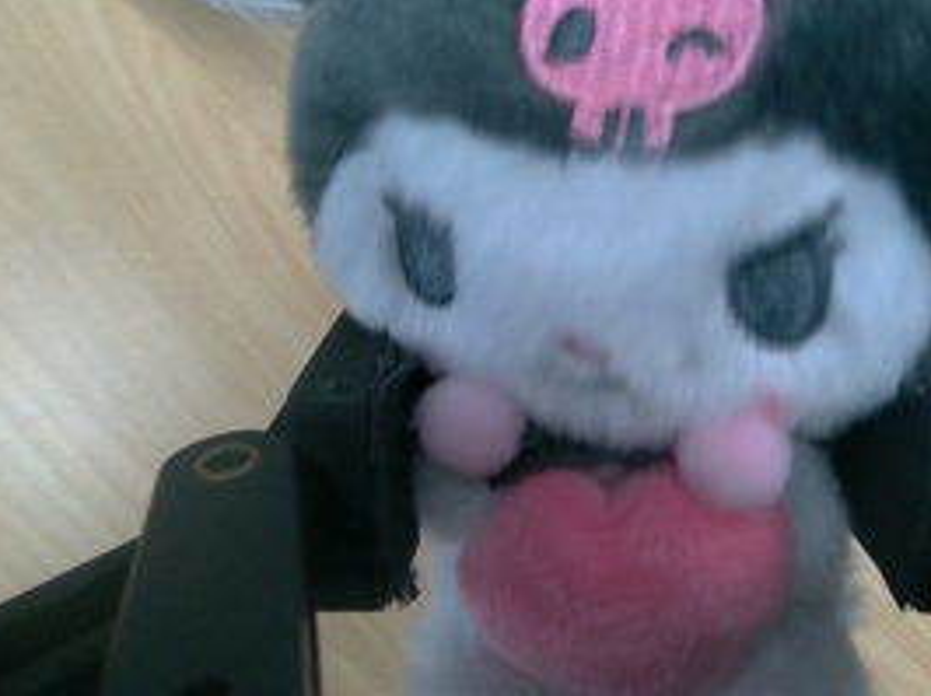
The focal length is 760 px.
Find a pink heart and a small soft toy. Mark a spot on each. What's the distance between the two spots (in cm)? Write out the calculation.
Pink heart: at (624, 582), depth: about 6.9 cm
Small soft toy: at (684, 82), depth: about 6.2 cm
Offset in the image plane: about 4.4 cm
Depth offset = 6.9 - 6.2 = 0.7 cm
Total distance = sqrt(offset in the image plane^2 + depth offset^2) = sqrt(4.4^2 + 0.7^2) = 4.5 cm
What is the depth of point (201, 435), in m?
0.25
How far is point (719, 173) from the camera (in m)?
0.06
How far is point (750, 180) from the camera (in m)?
0.06
